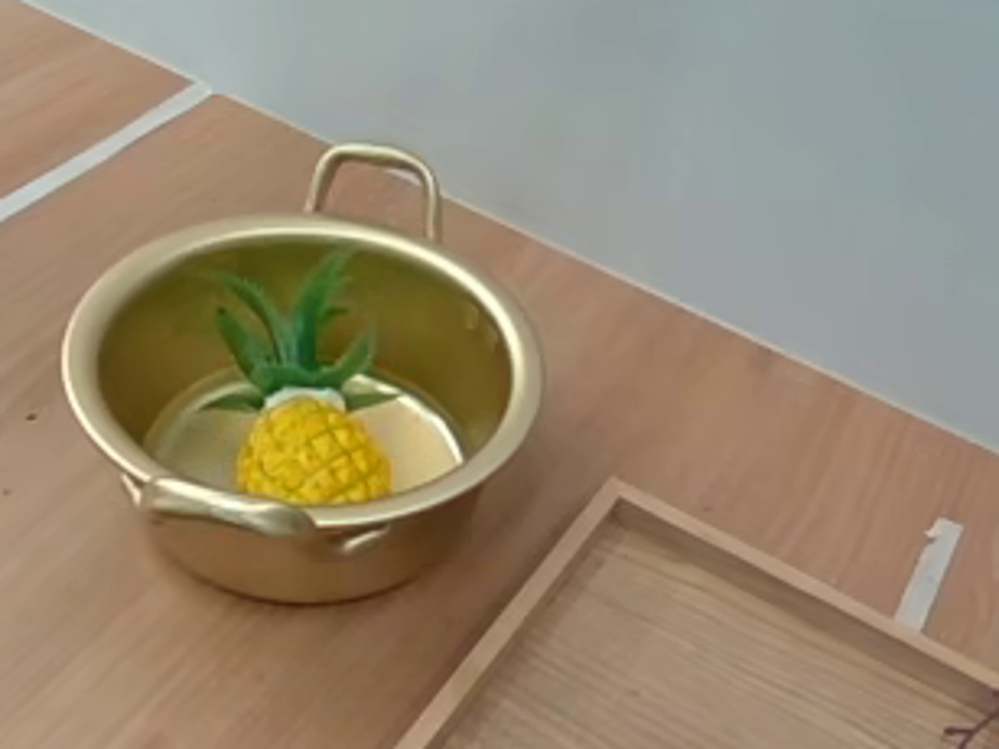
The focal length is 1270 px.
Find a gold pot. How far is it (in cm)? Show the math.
Pixel: (457, 353)
Endpoints: (212, 227), (425, 566)
Span in the image = √((425 − 212)² + (566 − 227)²) = 400 px
Actual span ≈ 15.8 cm
Depth = focal length × actual span ÷ span in the image = 1270 × 15.8 ÷ 400 = 50.2 cm
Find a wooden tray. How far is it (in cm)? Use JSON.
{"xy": [746, 721], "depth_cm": 45.1}
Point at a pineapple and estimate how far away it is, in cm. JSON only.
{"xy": [307, 451], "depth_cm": 43.4}
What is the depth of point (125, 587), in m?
0.45
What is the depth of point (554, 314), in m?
0.60
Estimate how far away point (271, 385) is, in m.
0.48
